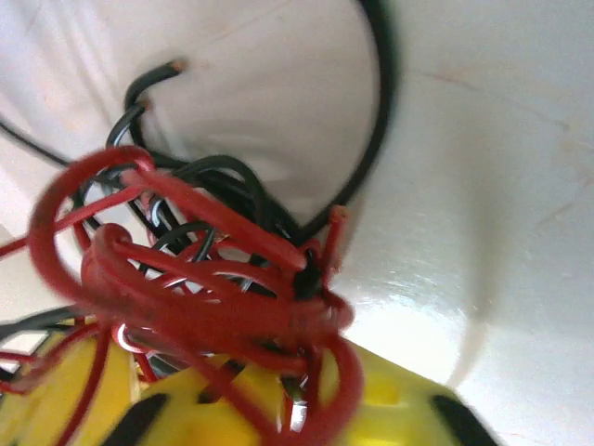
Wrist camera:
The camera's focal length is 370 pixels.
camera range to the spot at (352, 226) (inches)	3
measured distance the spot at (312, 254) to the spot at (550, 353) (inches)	2
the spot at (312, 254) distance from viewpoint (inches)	4
